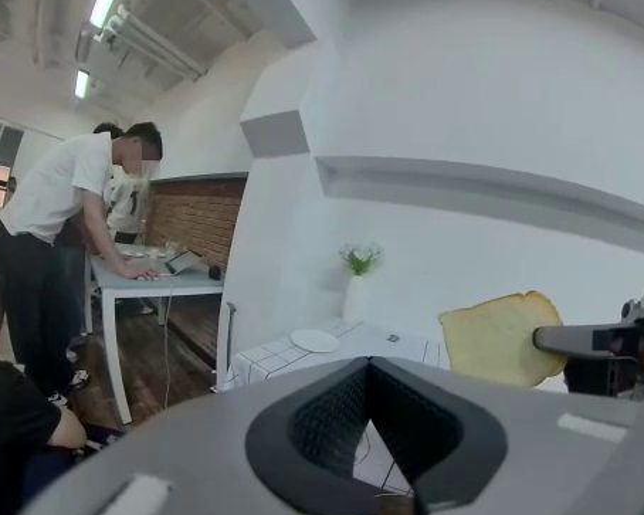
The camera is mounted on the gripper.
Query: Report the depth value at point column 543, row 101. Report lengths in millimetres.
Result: The camera is 471mm from point column 543, row 101.
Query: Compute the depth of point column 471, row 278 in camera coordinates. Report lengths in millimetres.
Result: Looks like 744mm.
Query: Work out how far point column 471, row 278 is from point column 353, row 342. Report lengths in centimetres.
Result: 55.2cm
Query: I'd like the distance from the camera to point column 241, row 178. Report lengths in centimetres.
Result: 148.9cm or so.
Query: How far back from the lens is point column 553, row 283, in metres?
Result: Approximately 0.559m.
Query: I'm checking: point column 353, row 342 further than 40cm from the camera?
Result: yes
